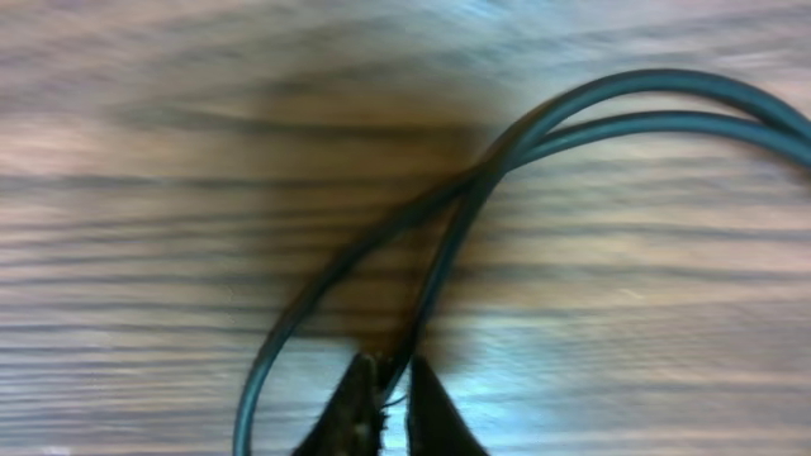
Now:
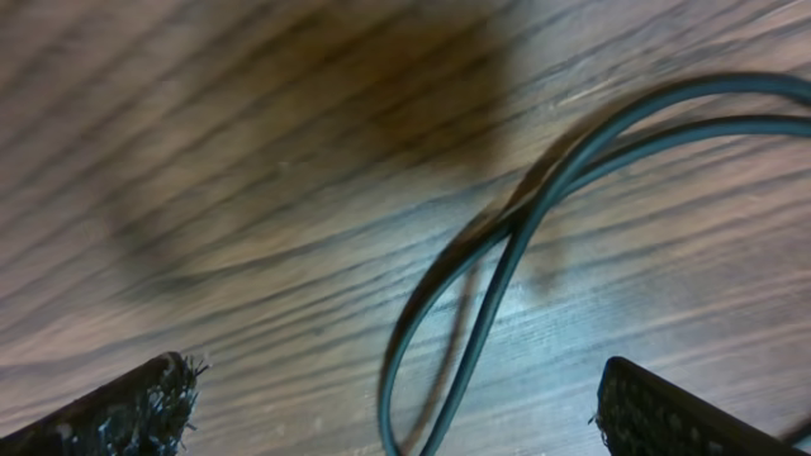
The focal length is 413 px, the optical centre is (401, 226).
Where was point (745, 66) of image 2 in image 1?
out of view
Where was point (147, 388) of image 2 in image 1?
on the gripper
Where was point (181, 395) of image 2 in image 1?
on the gripper
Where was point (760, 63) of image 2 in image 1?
out of view
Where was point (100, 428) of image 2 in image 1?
on the gripper
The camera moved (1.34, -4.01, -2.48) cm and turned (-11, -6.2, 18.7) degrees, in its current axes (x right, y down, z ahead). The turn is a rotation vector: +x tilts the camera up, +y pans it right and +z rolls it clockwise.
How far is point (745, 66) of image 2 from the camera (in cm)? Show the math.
In image 1: out of view, so can't triangulate
Depth ≈ 8.8 cm
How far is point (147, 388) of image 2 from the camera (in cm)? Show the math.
In image 1: it moves with the camera, so can't triangulate
Depth ≈ 7.9 cm
